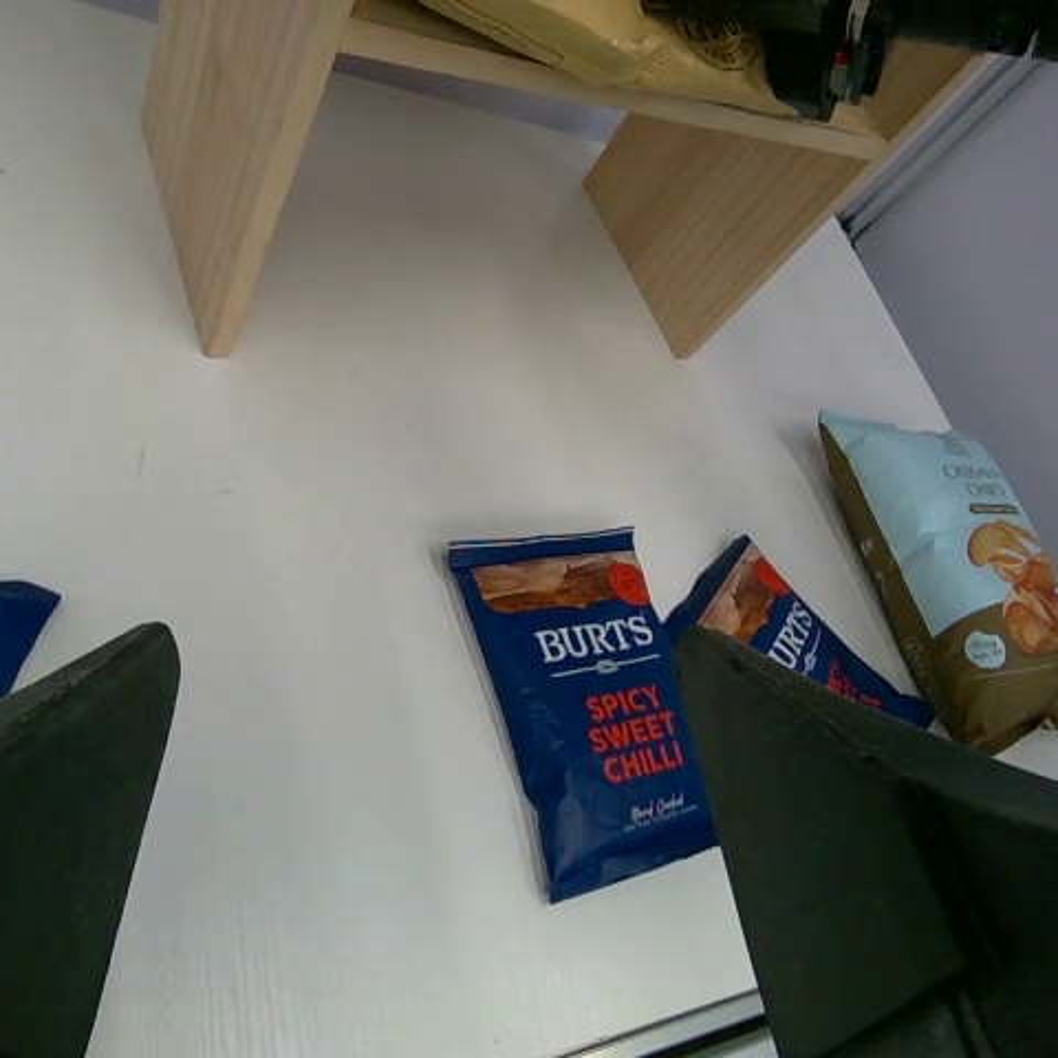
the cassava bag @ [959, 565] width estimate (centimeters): 12.8
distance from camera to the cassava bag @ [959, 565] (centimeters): 60.8
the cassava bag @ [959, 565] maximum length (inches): 9.3
